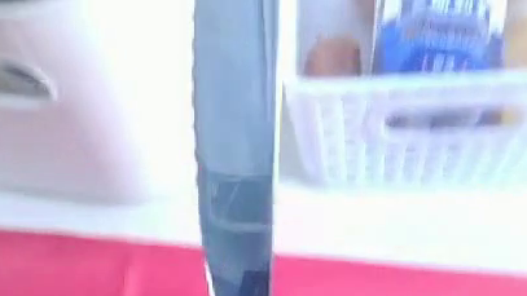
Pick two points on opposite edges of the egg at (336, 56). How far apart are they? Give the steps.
Real size ≈ 2.6 cm
Edges: (308, 56), (360, 56)
Size in the image = 360 - 308 = 52 px
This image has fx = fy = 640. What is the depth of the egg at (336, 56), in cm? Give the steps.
Distance from the camera = focal length * real size / size in the image = 640 * 2.6 / 52 = 32.0 cm
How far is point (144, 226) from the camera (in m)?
0.337
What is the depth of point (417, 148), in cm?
28.6
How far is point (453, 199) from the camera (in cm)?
31.7
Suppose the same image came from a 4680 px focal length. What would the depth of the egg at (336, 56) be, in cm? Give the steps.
Distance from the camera = focal length * real size / size in the image = 4680 * 2.6 / 52 = 234.0 cm
